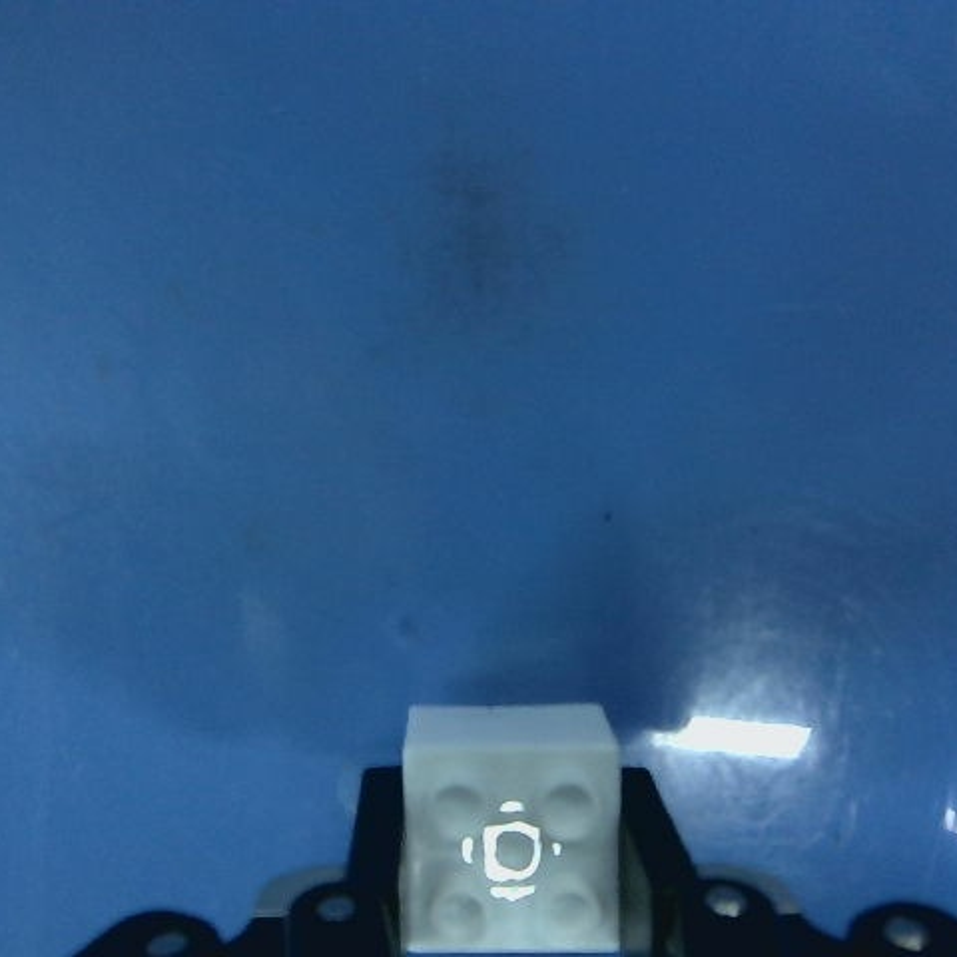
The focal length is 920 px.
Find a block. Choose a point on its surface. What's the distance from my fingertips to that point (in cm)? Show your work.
Where the fingertips would meet: at (515, 813), depth ≈ 16.0 cm
Block: at (511, 788), depth ≈ 13.7 cm
Ahead = object depth − fingertip depth = 13.7 − 16.0 = -2.3 cm
Right of the fingertips ≈ -0.2 cm
Down from the fingertips ≈ -1.2 cm
Total distance = √(ahead² + right² + down²) = √((-2.3)² + (-0.2)² + (-1.2)²) = 2.6 cm
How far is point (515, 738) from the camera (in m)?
0.139
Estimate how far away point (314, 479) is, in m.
0.152
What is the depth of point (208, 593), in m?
0.155
